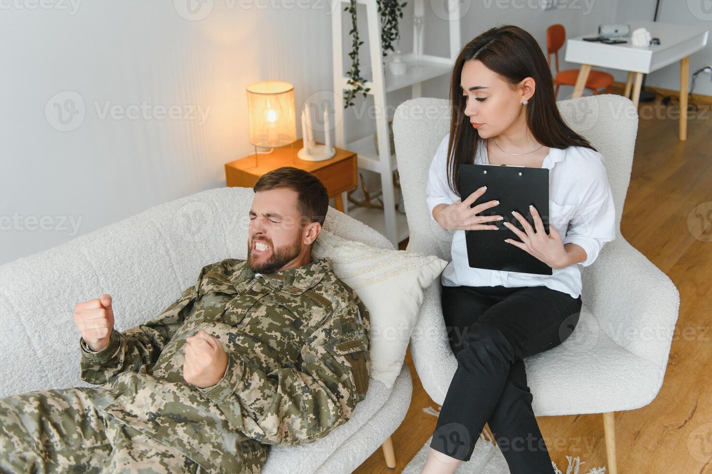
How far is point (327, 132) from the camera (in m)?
2.354
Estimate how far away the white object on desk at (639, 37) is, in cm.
344.3
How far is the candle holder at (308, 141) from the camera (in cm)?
236.1
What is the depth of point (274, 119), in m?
2.205
